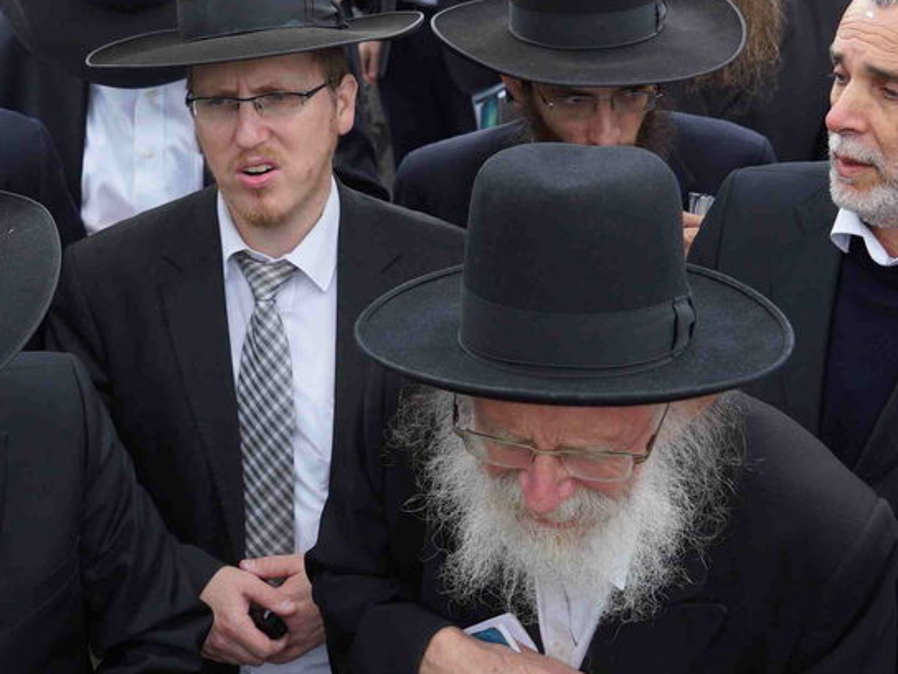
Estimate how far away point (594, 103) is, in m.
1.69
